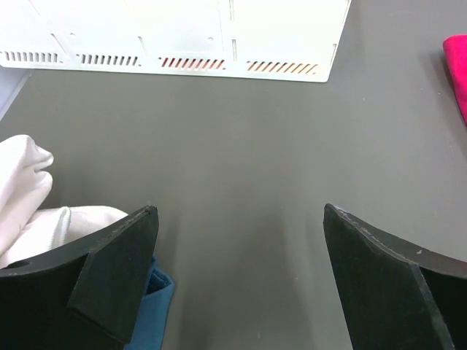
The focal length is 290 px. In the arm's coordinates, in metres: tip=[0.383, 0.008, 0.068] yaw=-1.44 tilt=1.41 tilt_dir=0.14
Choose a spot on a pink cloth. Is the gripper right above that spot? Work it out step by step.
Pink cloth: at (454, 45)
Where the gripper would land: (242, 242)
Gap right in the picture ≈ 0.180 m
Gap up in the picture ≈ 0.159 m
Picture right, in the arm's axes = (cos(yaw), sin(yaw)) = (cos(-1.44), sin(-1.44)) = (0.130, -0.991)
Picture up, in the arm's axes = (-sin(yaw), cos(yaw)) = (0.991, 0.130)
Move = gap right × picture right + gap up × picture up = 0.180 × (0.130, -0.991) + 0.159 × (0.991, 0.130) = (0.181, -0.158) m
New position = tip + move = (0.383, 0.008) + (0.181, -0.158) = (0.564, -0.150) m
Length of the move = √(0.181² + (-0.158)²) = 0.240 m
Lined up (within 0.02 m)? 0.240 ≥ 0.02, so no
